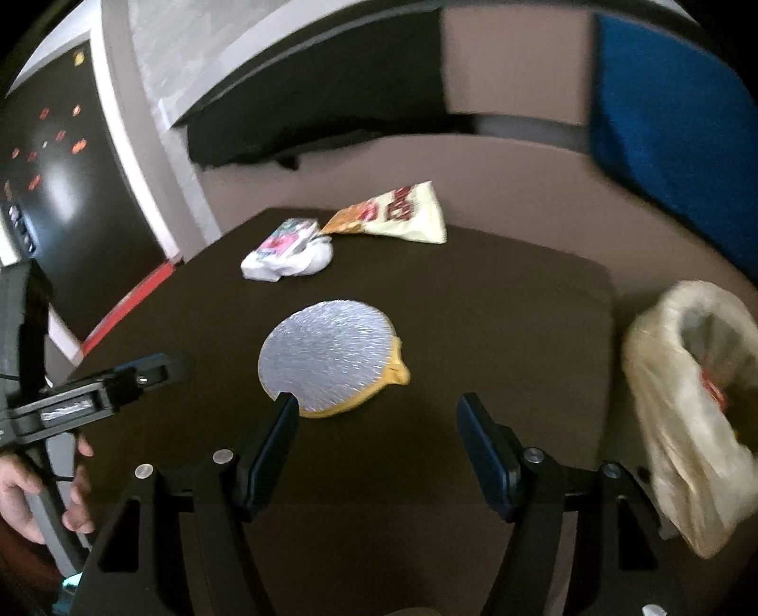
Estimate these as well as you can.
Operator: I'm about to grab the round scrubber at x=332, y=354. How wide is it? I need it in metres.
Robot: 0.103 metres
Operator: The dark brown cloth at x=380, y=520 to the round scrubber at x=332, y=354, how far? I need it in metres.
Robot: 0.118 metres
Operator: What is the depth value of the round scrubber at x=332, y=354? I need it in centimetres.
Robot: 20.6 centimetres
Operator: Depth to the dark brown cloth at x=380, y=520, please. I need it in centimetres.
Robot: 13.1 centimetres
